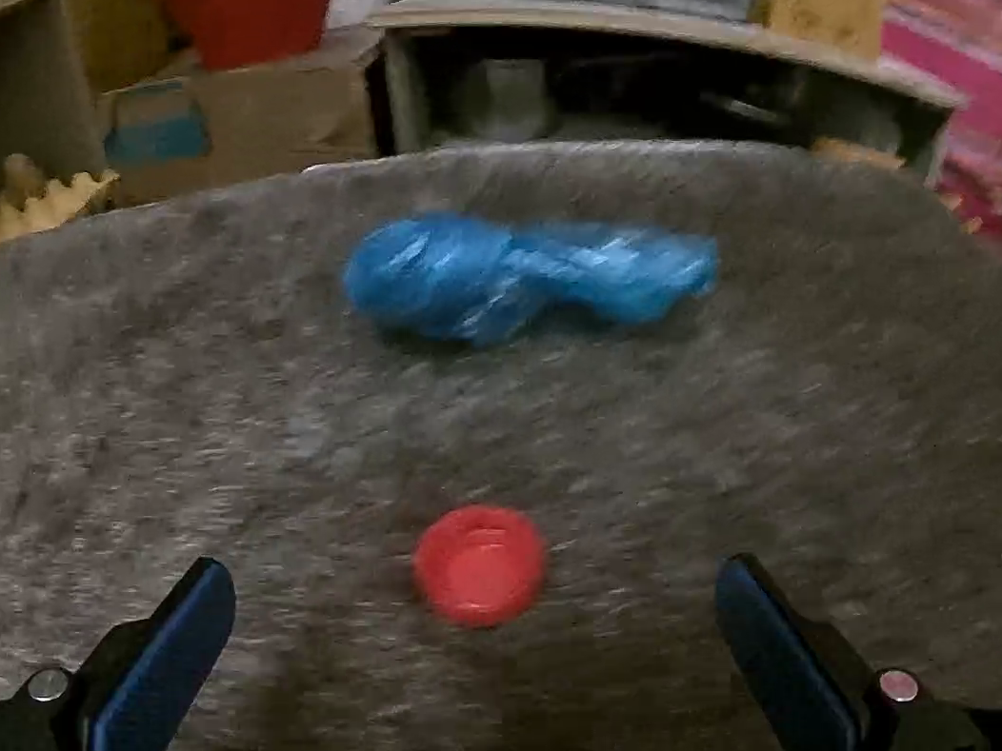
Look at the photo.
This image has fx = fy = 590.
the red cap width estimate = 0.032 m.
